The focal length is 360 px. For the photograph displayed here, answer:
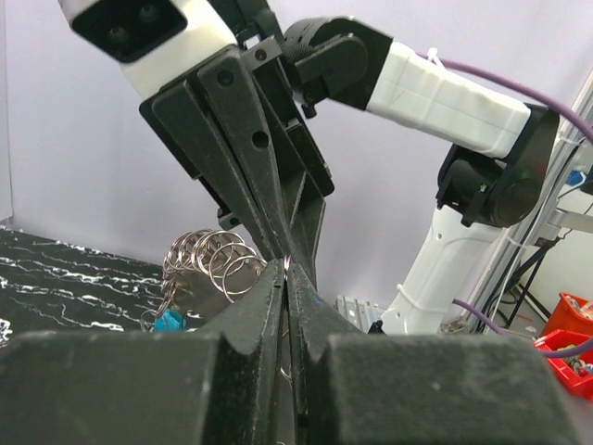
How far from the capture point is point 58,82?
0.666 m

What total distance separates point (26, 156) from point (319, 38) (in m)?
0.740

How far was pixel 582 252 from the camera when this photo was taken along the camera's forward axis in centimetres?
252.4

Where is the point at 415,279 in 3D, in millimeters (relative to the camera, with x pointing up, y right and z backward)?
(-69, 161, -463)

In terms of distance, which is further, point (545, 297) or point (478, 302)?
point (545, 297)

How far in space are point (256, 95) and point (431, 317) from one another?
39.5 centimetres

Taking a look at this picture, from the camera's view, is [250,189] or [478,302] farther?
[478,302]

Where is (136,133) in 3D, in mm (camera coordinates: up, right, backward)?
(176, -291, -687)

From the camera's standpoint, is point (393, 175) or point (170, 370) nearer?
point (170, 370)

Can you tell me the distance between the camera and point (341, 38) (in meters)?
0.248

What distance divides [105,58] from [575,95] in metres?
0.839

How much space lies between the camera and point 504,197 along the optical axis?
37.4cm

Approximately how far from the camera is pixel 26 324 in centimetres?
54.1

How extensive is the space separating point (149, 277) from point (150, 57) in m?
0.617

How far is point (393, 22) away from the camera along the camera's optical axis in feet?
1.954

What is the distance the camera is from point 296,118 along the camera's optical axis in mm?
207

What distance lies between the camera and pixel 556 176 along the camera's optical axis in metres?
0.659
